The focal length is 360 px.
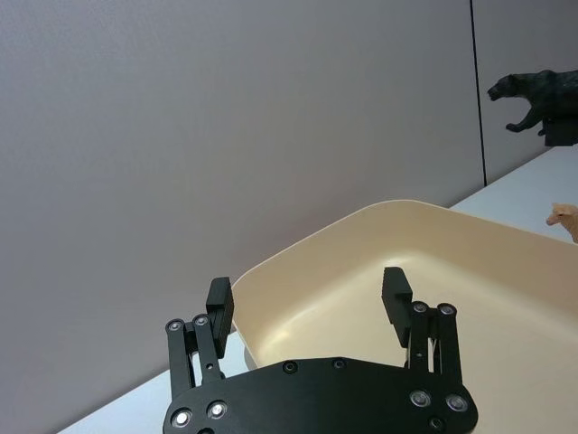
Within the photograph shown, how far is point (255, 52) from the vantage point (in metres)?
0.34

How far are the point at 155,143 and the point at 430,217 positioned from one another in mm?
295

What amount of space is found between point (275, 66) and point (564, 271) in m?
0.32

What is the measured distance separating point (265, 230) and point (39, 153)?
221 millimetres

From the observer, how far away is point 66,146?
289 mm

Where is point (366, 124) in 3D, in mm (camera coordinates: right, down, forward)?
(94, -114, 430)

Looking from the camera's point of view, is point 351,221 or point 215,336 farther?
point 351,221

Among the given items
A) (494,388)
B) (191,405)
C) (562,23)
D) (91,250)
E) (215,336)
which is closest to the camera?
(191,405)

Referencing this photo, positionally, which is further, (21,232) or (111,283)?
(111,283)

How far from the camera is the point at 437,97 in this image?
18.74 inches

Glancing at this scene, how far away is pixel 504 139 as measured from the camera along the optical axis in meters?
0.57

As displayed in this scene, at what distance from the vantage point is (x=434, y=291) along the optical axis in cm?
37.6

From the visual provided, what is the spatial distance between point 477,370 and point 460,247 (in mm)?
128

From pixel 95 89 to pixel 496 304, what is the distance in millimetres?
409

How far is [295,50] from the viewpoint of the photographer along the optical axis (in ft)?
1.19

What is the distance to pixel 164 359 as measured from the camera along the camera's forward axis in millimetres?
388

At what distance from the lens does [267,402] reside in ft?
0.36

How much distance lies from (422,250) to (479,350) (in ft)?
0.46

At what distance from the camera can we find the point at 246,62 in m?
0.34

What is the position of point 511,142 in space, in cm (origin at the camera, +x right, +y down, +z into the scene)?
(37.0, -12.6, 58.4)

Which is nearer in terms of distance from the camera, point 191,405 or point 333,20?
point 191,405

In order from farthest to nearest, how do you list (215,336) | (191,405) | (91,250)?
(91,250) > (215,336) > (191,405)

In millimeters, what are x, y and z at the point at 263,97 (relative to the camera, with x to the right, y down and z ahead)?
(-25, -123, 359)
